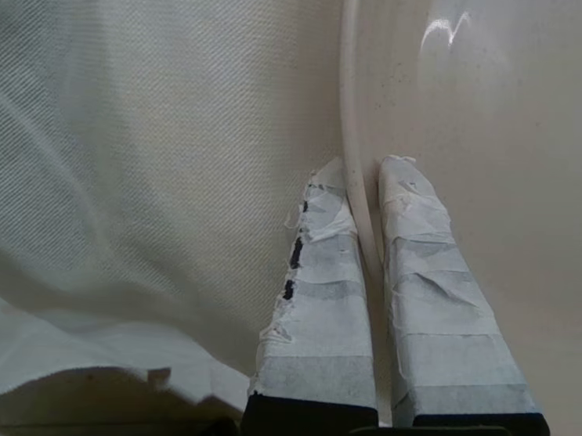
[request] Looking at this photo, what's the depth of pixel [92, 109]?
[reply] 4.6 inches.
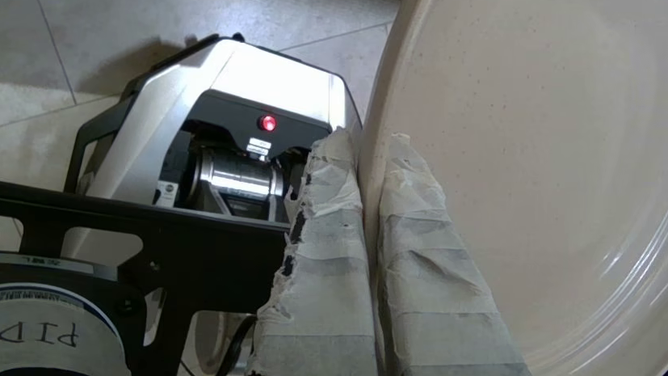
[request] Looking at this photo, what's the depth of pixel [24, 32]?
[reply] 36.6 inches.
